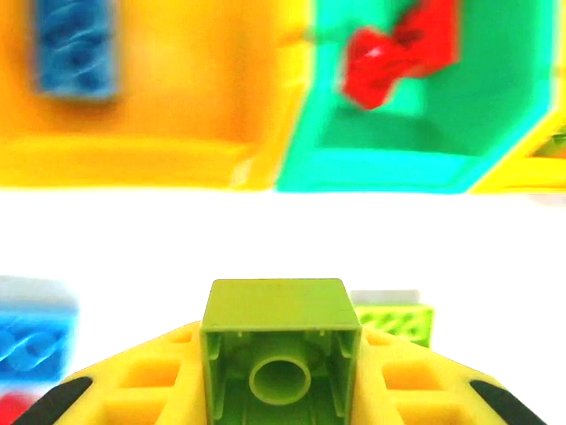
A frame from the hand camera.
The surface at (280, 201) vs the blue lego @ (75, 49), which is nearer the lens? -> blue lego @ (75, 49)
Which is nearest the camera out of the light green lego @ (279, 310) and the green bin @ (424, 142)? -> light green lego
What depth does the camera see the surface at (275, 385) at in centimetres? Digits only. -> 7.7
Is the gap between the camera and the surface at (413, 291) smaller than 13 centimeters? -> no
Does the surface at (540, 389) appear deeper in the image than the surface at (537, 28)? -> yes
